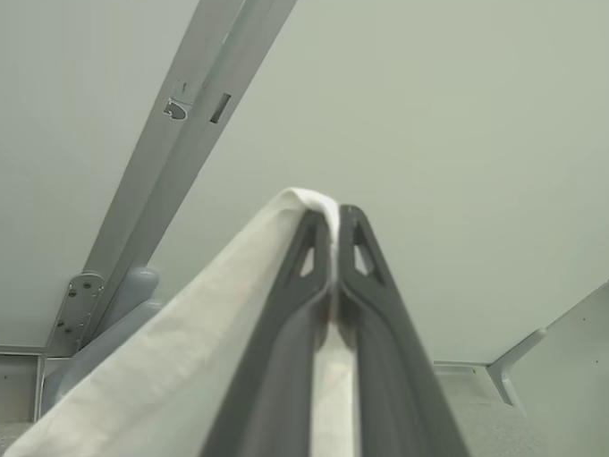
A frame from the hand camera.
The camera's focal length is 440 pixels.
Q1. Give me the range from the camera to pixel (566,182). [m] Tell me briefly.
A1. About 0.685 meters.

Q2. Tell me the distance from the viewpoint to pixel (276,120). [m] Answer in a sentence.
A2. The depth is 0.451 meters.

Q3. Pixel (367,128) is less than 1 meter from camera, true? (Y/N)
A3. Y.

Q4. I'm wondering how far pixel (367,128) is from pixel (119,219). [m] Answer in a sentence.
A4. They're about 0.295 meters apart.

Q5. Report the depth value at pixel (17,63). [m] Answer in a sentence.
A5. I'd estimate 0.338 meters.

